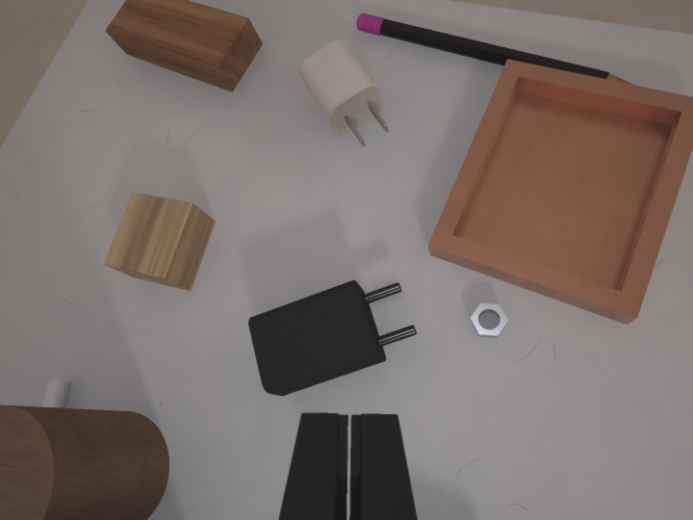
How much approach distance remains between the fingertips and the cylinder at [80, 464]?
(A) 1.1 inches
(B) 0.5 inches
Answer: (A) 1.1 inches
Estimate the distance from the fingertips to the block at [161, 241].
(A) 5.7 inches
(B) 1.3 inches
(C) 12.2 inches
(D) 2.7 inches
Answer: (A) 5.7 inches
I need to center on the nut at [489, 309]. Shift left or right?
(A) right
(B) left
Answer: (A) right
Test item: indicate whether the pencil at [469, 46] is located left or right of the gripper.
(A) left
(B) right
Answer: (B) right
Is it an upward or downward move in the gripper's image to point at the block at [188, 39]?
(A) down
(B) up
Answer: (B) up
